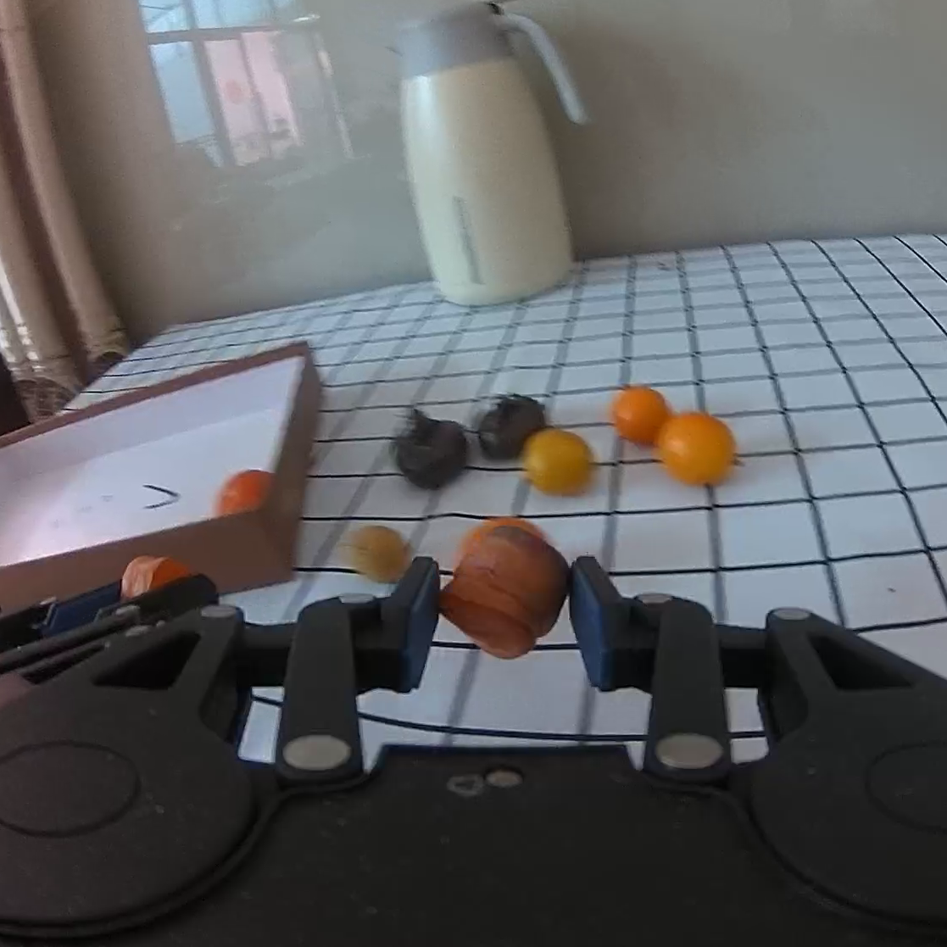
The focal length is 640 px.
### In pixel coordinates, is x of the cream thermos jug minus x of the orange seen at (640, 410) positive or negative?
Negative

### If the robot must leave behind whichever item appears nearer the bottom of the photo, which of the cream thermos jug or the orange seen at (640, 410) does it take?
The cream thermos jug

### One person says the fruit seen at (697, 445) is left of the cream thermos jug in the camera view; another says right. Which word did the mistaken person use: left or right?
Left

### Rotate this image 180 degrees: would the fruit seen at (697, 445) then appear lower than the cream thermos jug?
No

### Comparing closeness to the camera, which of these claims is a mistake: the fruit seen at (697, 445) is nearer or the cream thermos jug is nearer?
The cream thermos jug is nearer

